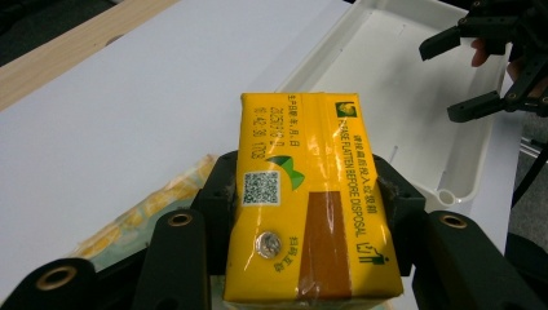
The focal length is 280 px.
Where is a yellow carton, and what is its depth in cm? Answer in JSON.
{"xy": [313, 256], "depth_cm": 7.3}
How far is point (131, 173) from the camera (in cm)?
26.8
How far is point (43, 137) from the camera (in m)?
0.281
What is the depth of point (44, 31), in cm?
149.0
